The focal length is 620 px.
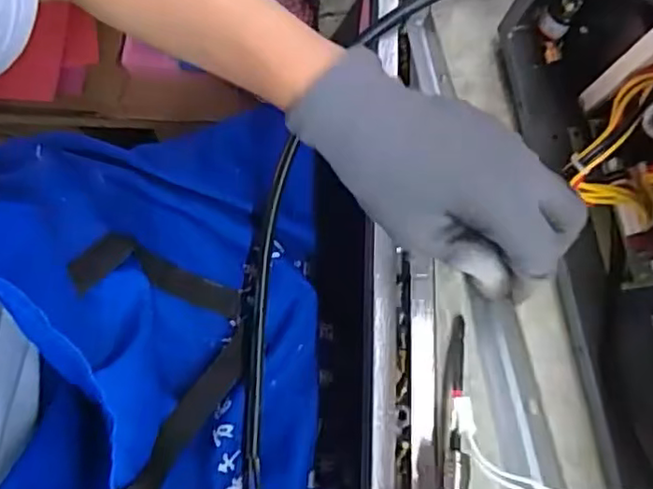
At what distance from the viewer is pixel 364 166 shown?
298mm

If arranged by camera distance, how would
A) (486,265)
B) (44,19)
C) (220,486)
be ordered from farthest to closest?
(44,19)
(220,486)
(486,265)

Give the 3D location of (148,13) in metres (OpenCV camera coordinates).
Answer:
(-0.098, -0.127, 0.324)

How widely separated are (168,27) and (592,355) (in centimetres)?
33.0

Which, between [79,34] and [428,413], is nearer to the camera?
[428,413]

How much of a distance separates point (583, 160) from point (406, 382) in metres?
0.18

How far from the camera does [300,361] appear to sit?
0.53 meters

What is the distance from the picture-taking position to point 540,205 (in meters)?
0.28

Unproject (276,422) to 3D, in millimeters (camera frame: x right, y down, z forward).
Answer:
(-41, 139, 520)

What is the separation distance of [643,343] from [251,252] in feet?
0.98

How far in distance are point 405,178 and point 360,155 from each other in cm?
2.5

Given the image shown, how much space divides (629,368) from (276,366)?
0.26 m

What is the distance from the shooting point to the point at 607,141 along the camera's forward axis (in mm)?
336

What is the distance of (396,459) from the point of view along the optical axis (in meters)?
0.42

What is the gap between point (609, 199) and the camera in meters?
0.38

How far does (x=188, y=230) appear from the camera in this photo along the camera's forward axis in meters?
0.53

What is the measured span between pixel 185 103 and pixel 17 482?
0.59m

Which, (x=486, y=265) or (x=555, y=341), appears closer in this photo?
(x=486, y=265)

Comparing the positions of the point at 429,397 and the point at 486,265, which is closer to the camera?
the point at 486,265

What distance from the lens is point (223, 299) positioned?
21.57 inches

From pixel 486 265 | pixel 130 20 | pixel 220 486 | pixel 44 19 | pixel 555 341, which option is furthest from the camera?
pixel 44 19

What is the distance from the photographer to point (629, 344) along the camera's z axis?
0.42m

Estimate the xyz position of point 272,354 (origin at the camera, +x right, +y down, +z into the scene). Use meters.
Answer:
(-0.046, 0.089, 0.533)
